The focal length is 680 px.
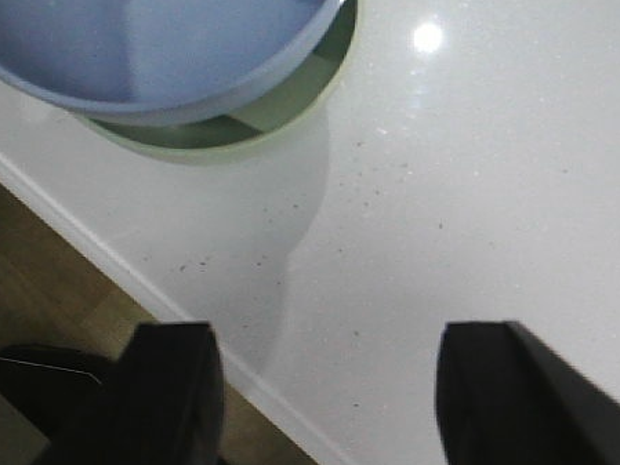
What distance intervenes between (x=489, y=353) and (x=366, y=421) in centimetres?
19.6

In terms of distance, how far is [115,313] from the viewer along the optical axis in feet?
3.449

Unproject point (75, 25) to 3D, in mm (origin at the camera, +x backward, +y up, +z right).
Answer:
(-284, 87, -99)

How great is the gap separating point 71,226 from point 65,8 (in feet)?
0.313

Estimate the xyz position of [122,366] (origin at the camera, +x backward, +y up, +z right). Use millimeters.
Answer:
(-98, -19, -26)

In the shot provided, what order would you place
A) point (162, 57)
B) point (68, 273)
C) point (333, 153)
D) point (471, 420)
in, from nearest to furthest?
1. point (471, 420)
2. point (162, 57)
3. point (333, 153)
4. point (68, 273)

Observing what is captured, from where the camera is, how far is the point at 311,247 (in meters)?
0.307

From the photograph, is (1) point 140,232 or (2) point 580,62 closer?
(1) point 140,232

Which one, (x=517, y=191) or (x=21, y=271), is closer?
(x=517, y=191)

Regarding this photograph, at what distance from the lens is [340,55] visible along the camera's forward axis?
0.271 metres

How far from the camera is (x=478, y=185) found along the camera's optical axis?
1.034 ft

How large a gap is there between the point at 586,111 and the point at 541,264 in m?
0.081

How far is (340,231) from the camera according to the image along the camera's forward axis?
0.309m

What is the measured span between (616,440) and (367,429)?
21.7 cm

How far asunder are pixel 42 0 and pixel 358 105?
5.74 inches

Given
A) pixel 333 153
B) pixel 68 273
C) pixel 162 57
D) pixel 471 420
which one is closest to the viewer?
pixel 471 420

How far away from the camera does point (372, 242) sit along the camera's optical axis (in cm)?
30.8

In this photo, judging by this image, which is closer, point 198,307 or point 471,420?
point 471,420

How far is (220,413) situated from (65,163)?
0.236 m

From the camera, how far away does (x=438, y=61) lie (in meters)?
0.333

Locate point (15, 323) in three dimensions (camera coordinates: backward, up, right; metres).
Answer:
(-1.047, -0.137, -0.444)

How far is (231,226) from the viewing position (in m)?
0.309

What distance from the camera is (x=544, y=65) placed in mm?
333
